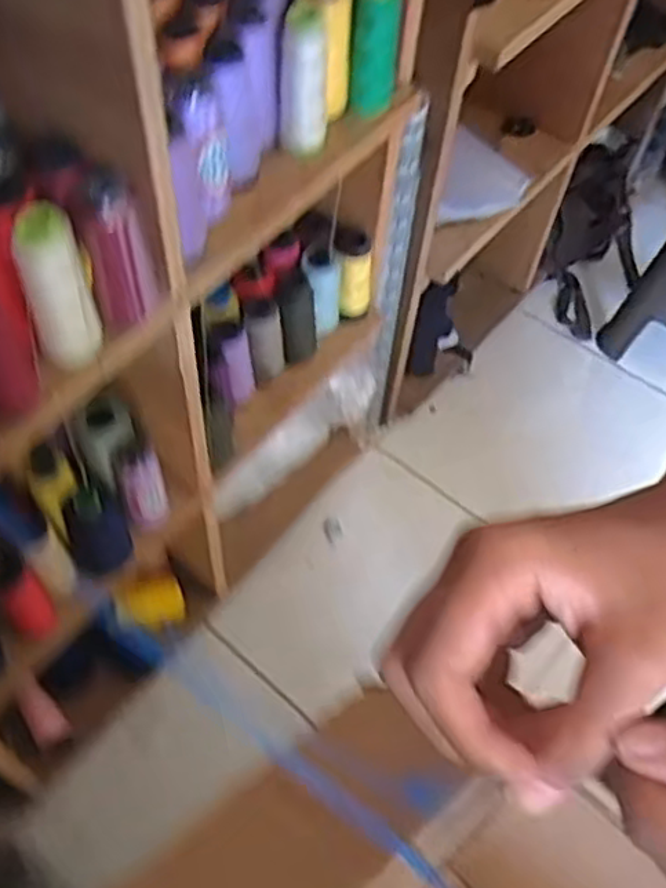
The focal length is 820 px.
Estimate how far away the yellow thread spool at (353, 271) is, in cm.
96.2
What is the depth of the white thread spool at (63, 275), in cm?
55.7
